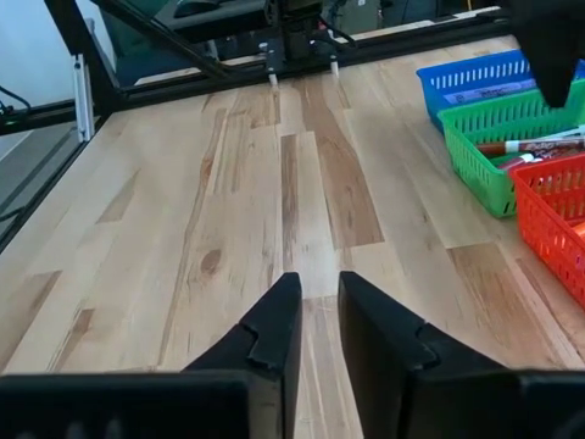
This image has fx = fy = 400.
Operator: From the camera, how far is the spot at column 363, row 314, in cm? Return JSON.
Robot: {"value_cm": 8.0}
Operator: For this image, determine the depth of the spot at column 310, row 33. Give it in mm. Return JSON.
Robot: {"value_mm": 665}
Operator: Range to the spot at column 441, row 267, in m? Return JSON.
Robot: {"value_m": 0.306}
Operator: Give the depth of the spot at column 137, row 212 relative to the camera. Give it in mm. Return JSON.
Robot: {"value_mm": 443}
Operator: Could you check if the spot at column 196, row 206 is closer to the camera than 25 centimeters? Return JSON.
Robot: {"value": false}
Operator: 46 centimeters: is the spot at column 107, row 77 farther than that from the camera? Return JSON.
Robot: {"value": true}
